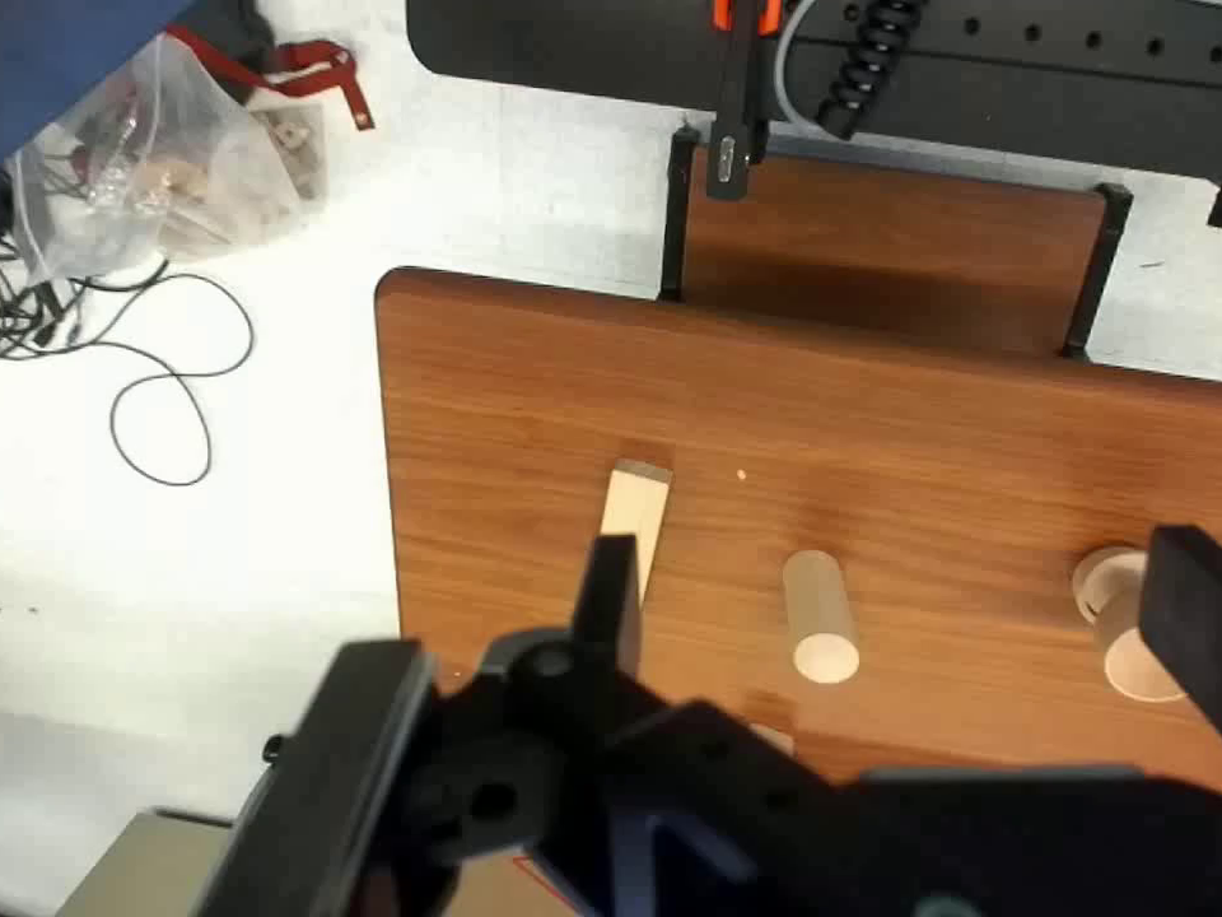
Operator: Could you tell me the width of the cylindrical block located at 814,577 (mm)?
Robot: approximately 31 mm
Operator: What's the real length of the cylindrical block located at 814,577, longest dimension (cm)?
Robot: approximately 7.1 cm
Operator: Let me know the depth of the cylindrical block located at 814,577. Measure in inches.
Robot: approximately 18.8 in
